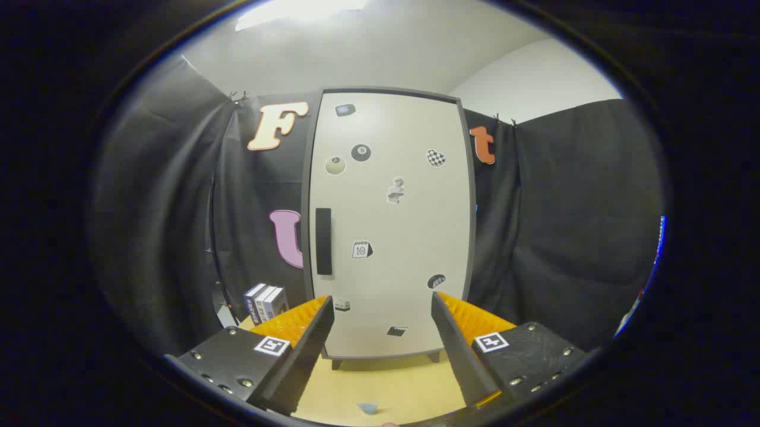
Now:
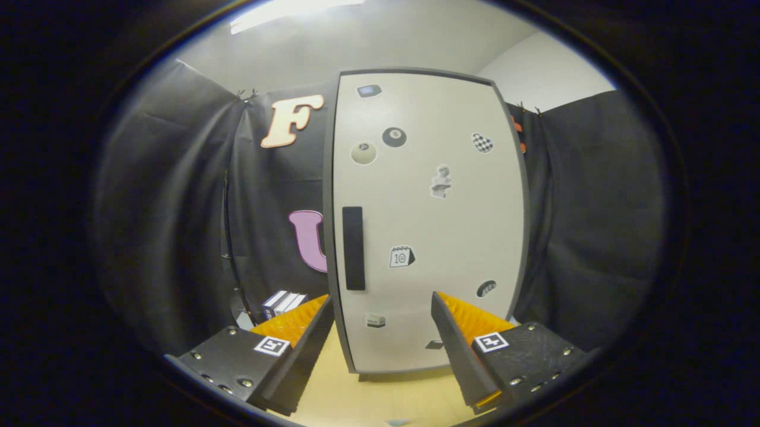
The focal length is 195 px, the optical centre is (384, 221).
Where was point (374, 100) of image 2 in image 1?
[348, 119]
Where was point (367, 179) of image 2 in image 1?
[337, 187]
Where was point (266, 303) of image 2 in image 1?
[246, 294]
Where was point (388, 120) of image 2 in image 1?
[358, 137]
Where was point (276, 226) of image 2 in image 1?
[257, 223]
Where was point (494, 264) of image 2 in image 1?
[442, 261]
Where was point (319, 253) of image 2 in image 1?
[296, 250]
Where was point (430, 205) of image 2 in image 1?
[386, 210]
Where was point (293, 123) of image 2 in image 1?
[278, 128]
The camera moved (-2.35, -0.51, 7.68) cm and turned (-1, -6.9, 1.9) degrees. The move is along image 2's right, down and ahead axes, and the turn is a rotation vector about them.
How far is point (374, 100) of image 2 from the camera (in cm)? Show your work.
Same point in image 1: (348, 119)
Lens distortion: too large to triangulate
Depth by eye ≈ 28.8 cm
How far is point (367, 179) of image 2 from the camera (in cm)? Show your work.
Same point in image 1: (337, 187)
Lens distortion: small
Without the rotation = (337, 187) rotated by (1, 6.9, -1.9) degrees = (360, 185)
Shift in x = 360 − 367 = -7 px, too small to triangulate
Depth by eye ≈ 29.6 cm
